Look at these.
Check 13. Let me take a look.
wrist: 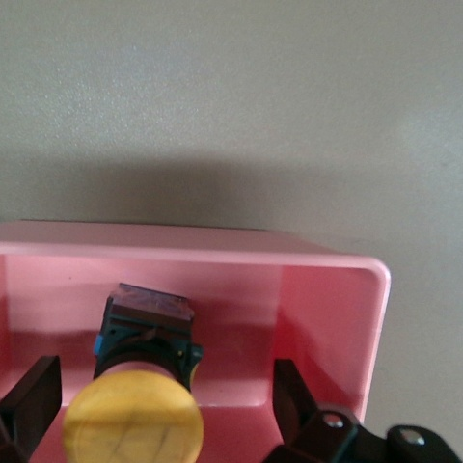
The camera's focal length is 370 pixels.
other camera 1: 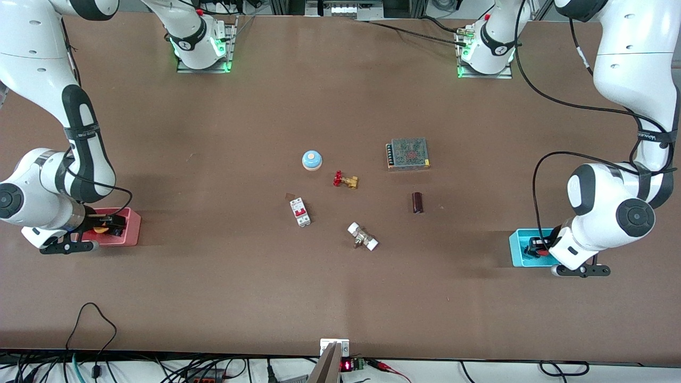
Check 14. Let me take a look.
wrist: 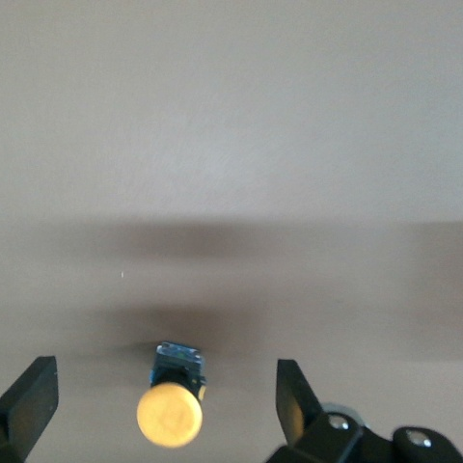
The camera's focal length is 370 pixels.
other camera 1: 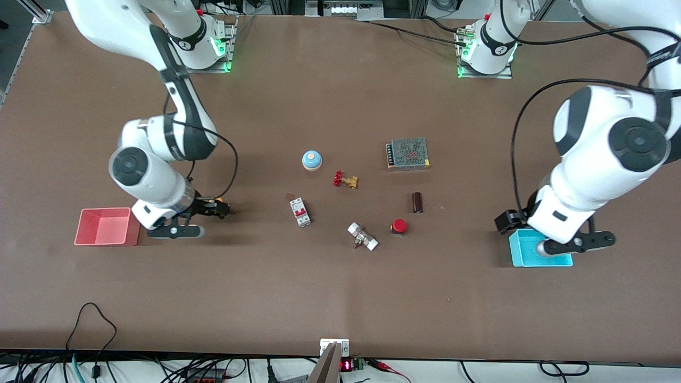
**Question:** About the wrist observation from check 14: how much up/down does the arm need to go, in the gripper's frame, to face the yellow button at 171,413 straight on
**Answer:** 2.0 inches down.

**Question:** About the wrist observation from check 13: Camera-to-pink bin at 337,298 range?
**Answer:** 5.2 inches.

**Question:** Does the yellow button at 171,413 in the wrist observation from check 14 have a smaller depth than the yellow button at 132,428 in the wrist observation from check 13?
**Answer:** No.

